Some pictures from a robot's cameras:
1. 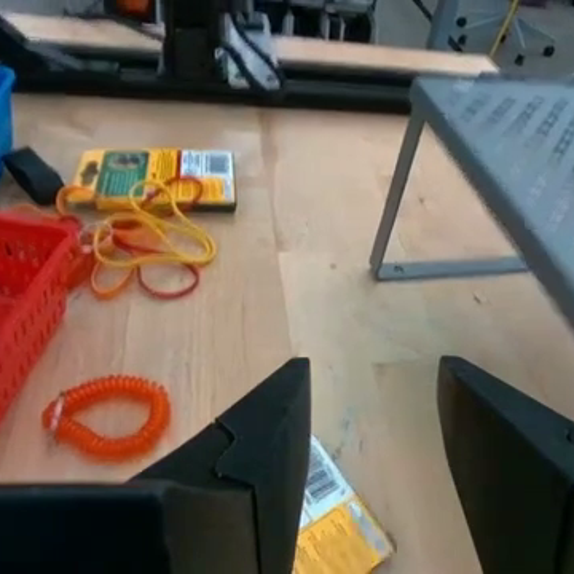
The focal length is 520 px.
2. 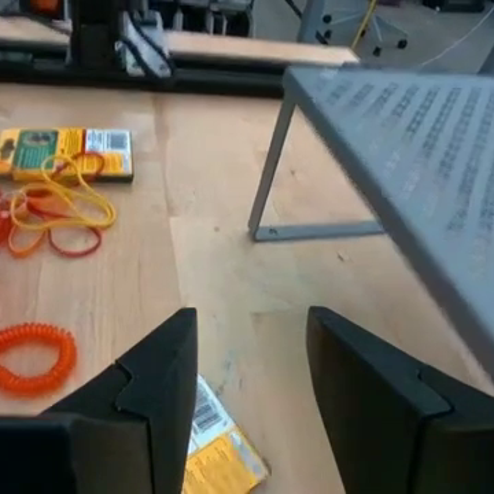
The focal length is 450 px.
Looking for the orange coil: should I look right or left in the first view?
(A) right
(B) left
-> B
